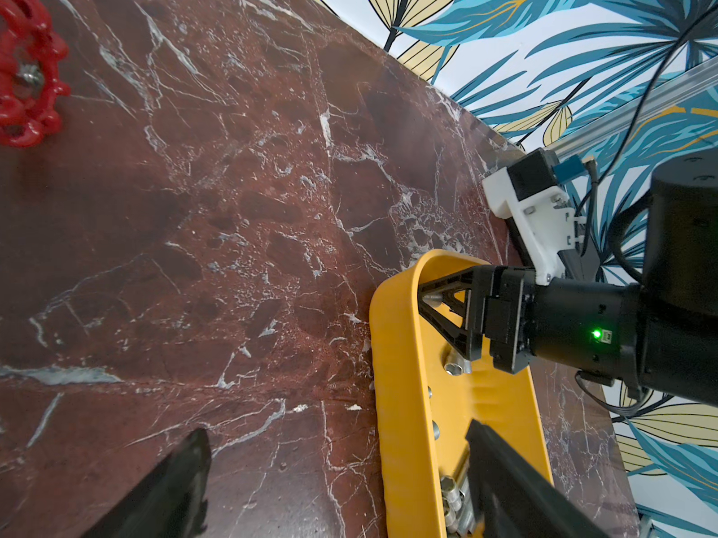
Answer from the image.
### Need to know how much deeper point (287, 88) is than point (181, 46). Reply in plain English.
My estimate is 6.1cm.

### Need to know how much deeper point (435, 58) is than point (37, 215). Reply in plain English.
My estimate is 33.8cm.

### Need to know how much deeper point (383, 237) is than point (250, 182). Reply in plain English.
My estimate is 8.7cm.

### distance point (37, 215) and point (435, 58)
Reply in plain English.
approx 52.6cm

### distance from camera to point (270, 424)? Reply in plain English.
It's 19.7cm away.

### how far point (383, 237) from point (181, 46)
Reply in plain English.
Straight line: 22.7cm.

